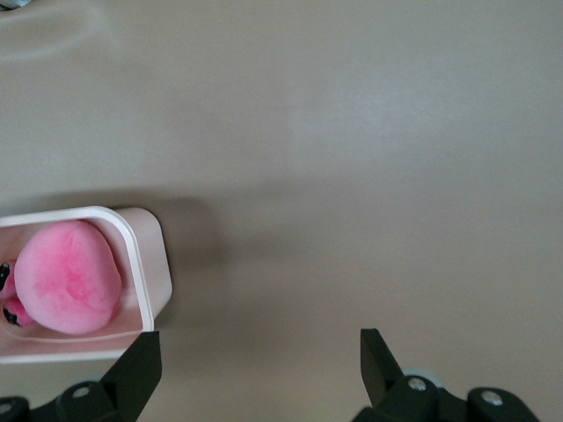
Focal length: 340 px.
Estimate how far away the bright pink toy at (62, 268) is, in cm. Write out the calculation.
True span ≈ 17.2 cm
Edges: (48, 226), (85, 333)
Span in the image = √((85 - 48)² + (333 - 226)²) = 113 px
Distance = focal length × true span / span in the image = 340 × 17.2 / 113 = 51.8 cm
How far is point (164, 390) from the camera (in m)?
0.70
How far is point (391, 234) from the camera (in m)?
0.58
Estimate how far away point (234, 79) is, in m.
0.57
